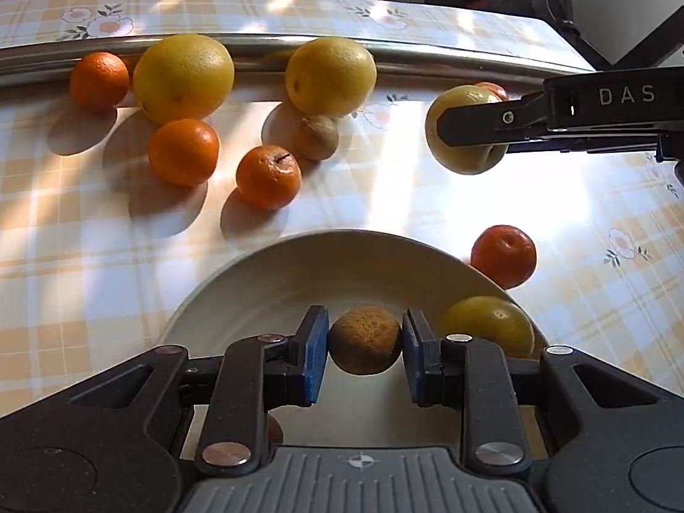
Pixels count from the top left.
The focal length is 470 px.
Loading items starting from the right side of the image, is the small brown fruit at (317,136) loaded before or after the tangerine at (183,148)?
before
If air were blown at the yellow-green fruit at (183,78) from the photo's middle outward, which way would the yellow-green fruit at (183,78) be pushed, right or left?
left
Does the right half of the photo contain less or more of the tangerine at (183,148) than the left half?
less
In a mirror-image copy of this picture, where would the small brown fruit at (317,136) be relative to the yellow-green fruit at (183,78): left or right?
left
